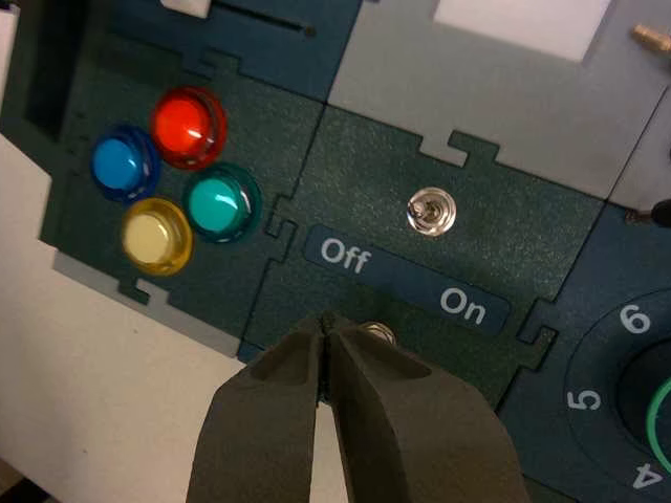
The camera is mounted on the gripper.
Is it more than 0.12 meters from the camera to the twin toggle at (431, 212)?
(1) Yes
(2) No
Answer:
1
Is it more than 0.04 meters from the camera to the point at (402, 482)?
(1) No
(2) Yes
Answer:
2
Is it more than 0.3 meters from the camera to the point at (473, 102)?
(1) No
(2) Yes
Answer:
1
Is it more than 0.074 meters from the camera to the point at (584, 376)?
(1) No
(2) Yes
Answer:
2
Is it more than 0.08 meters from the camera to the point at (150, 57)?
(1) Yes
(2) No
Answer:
1
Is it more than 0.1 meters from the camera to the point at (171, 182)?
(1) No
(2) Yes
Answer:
2
